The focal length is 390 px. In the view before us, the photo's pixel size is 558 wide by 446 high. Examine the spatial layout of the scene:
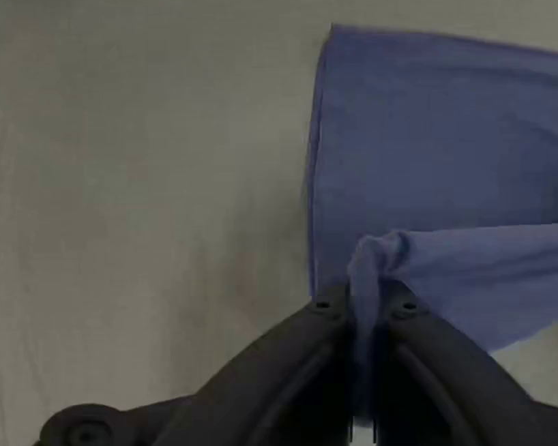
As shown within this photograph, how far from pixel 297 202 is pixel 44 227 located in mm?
216

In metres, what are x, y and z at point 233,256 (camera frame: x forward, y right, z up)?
(0.283, -0.033, -0.025)

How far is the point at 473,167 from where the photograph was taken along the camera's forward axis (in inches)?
11.60

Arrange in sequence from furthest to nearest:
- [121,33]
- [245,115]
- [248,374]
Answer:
[121,33], [245,115], [248,374]

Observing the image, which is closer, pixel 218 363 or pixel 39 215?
pixel 218 363

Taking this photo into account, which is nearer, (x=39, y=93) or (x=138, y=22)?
(x=39, y=93)

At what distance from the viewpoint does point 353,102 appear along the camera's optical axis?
1.154 ft

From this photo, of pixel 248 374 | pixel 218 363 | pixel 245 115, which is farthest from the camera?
pixel 245 115

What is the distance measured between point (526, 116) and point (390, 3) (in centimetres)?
29.4

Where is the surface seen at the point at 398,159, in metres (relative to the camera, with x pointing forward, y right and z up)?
(0.310, 0.099, 0.052)

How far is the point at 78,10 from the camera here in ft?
1.693

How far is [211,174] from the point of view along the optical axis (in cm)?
32.3

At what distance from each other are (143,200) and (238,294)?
11.4 centimetres

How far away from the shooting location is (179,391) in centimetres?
23.6

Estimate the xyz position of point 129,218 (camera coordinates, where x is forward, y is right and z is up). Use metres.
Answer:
(0.304, -0.120, -0.001)

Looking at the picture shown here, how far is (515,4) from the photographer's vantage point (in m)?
0.481

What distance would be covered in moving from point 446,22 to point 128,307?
0.508 m

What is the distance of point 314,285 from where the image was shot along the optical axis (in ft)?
0.870

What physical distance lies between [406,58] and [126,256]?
341mm

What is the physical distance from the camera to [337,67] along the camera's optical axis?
15.06 inches

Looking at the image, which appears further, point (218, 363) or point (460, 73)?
point (460, 73)

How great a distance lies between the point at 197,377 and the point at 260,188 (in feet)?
0.496

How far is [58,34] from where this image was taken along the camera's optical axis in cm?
47.6
